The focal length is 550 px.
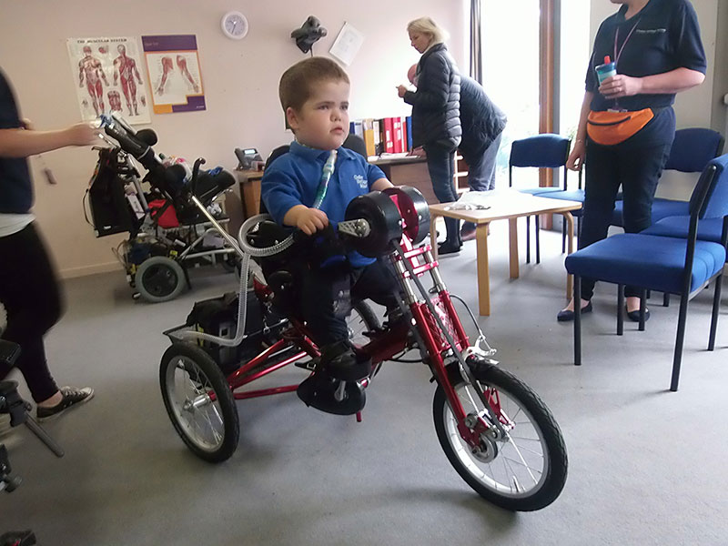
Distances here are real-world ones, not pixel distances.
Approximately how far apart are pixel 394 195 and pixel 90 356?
193cm

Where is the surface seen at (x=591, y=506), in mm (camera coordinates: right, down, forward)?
(543, 559, 1322)

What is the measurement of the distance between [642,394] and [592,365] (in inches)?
9.4

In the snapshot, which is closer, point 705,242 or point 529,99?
point 705,242

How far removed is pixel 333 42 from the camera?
4430 millimetres

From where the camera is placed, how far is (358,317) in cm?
219

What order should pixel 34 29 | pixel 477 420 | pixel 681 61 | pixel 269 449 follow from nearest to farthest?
pixel 477 420 → pixel 269 449 → pixel 681 61 → pixel 34 29

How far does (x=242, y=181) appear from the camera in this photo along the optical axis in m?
4.07

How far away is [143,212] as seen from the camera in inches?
132

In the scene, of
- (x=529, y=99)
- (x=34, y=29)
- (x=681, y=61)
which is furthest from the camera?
(x=529, y=99)

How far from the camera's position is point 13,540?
1.19 m

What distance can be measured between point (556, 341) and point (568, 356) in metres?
0.15

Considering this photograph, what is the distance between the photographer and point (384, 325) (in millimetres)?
1454

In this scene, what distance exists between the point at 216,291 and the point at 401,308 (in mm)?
2336

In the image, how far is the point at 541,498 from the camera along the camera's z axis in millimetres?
1250

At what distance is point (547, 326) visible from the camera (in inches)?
95.5

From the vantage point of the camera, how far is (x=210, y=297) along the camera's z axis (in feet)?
10.7

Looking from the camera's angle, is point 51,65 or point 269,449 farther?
point 51,65

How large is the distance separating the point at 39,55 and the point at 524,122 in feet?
11.8

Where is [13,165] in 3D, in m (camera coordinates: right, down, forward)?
(-1.00, -0.31, 1.58)

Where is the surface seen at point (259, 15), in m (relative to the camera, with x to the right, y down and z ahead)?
(-0.78, -1.94, 4.15)

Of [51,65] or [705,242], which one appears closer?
[705,242]

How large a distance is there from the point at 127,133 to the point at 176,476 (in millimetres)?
1427
